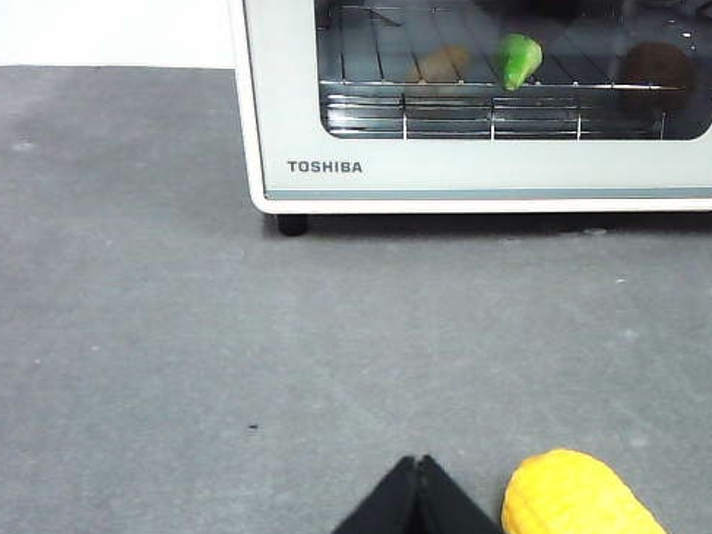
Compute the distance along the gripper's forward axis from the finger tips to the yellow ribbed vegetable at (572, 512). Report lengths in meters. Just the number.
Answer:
0.070
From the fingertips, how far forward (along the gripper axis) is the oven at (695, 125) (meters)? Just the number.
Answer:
0.303
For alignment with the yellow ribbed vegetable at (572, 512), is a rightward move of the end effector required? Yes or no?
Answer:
yes
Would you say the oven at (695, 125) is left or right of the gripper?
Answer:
right
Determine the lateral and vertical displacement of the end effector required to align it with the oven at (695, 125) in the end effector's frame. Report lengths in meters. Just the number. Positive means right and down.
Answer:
0.161, -0.055
